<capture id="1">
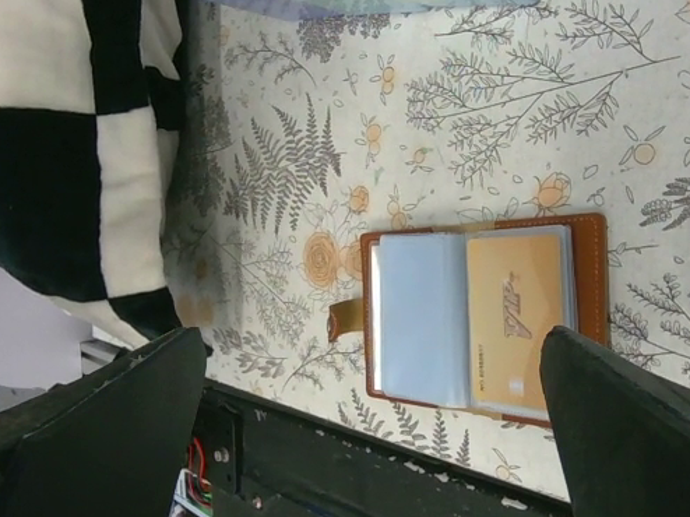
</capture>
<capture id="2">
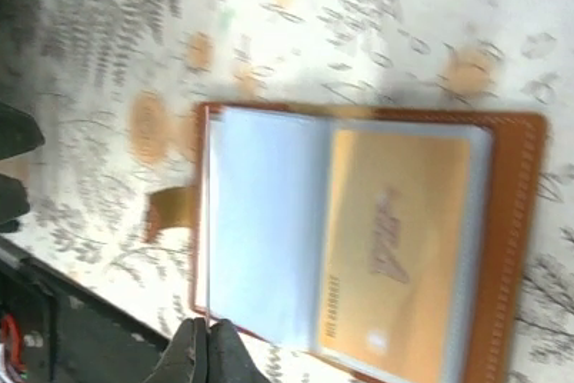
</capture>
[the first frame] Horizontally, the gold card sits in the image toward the right.
